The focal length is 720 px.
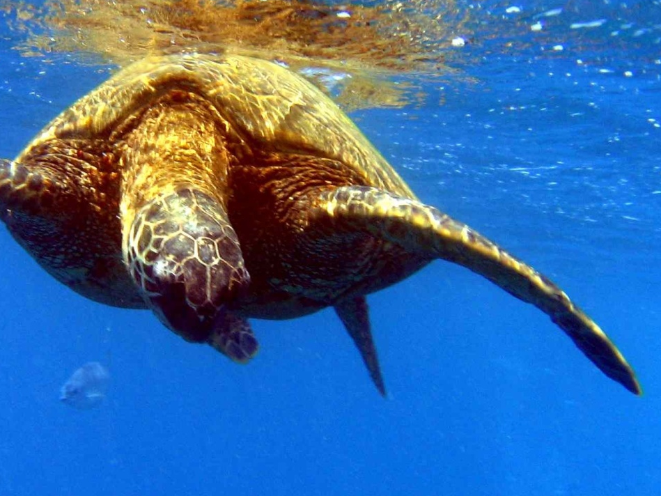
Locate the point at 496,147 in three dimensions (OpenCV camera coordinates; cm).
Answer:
(394, -249, 1843)

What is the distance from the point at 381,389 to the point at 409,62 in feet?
24.1

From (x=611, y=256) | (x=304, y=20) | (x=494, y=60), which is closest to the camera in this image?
(x=304, y=20)

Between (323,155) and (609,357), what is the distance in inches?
78.8

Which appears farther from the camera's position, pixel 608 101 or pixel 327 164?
pixel 608 101

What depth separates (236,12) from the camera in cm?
1043

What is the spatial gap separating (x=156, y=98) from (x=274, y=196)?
1.13 meters

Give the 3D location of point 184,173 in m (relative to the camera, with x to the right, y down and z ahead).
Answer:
(-0.77, -0.39, 3.68)

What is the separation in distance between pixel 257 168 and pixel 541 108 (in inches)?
456

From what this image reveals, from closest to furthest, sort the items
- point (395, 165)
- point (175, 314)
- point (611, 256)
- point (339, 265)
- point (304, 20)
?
point (175, 314)
point (339, 265)
point (304, 20)
point (395, 165)
point (611, 256)

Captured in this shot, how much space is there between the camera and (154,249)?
282cm

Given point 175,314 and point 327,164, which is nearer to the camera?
point 175,314

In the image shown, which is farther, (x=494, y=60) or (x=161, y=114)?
(x=494, y=60)

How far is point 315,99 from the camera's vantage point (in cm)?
578

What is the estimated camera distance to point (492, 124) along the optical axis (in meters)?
16.3

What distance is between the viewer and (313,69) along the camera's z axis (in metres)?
12.7

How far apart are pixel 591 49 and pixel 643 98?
247 cm

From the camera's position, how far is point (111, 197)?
4.26m

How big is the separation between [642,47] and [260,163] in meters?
8.92

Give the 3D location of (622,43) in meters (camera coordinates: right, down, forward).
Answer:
(4.25, -3.07, 11.47)

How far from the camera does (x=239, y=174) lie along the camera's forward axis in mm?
4406

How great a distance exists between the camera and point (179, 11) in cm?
1068

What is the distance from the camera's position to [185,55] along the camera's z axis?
5851mm
